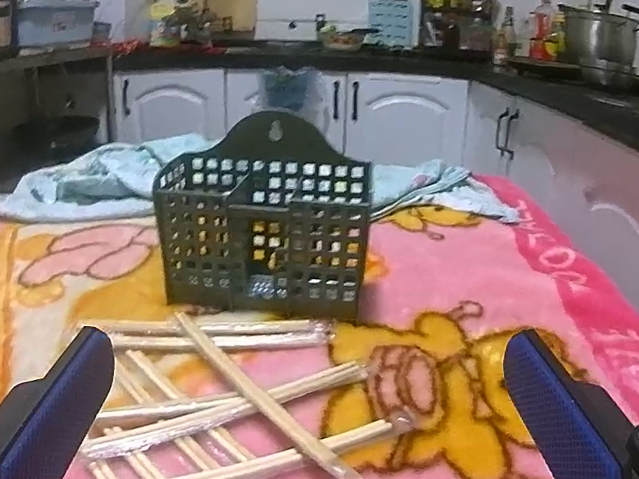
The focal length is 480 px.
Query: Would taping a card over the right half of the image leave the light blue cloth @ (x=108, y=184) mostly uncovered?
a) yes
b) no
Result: a)
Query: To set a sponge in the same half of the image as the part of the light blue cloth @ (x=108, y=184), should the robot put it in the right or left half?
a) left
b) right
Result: a)
